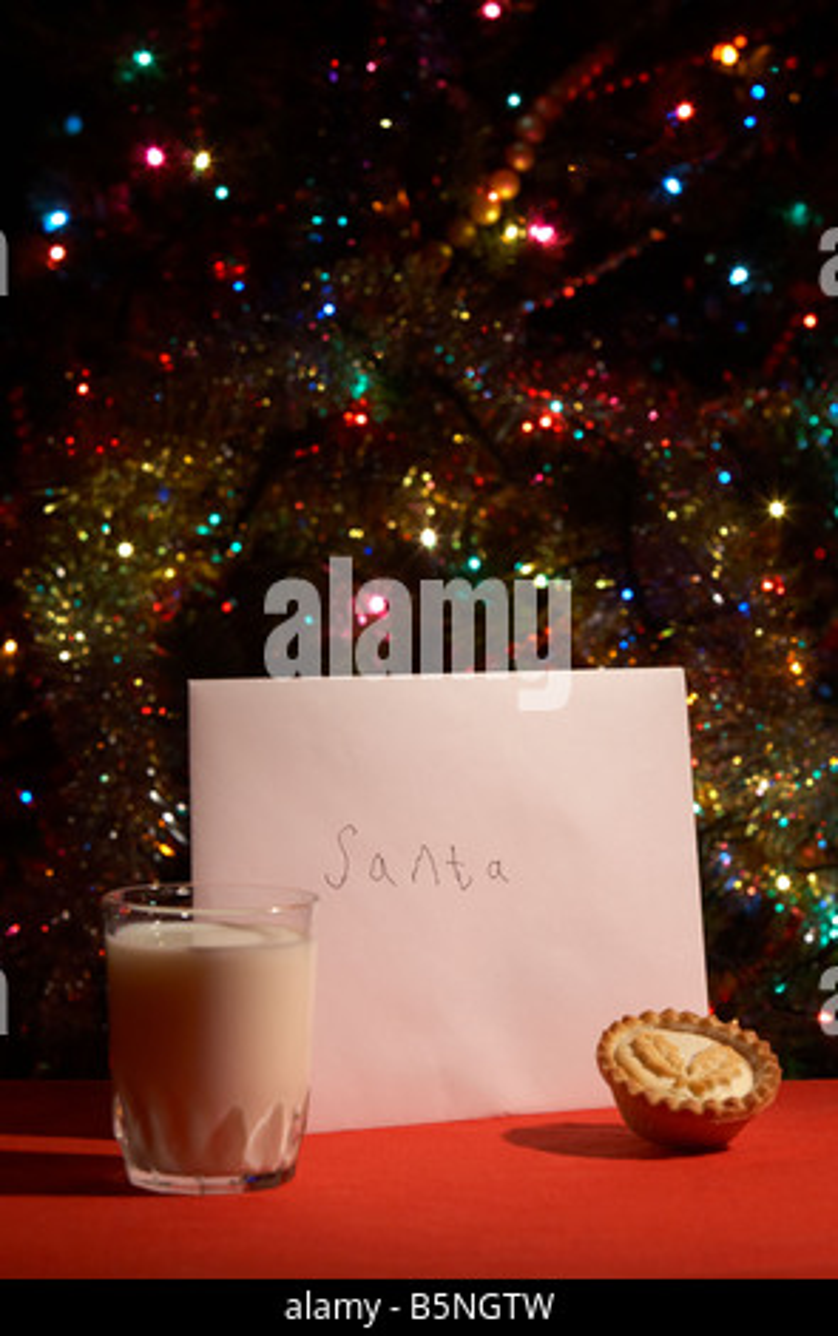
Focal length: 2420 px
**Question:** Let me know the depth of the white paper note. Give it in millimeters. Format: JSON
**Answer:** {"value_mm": 857}

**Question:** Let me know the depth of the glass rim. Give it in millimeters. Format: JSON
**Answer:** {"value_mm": 818}

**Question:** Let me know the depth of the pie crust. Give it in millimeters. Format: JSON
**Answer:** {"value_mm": 807}

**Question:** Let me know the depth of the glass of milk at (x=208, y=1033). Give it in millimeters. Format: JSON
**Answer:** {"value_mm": 754}

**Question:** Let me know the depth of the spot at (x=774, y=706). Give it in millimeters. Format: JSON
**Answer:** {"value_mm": 955}

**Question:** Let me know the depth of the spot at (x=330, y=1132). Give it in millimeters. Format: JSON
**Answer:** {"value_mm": 828}

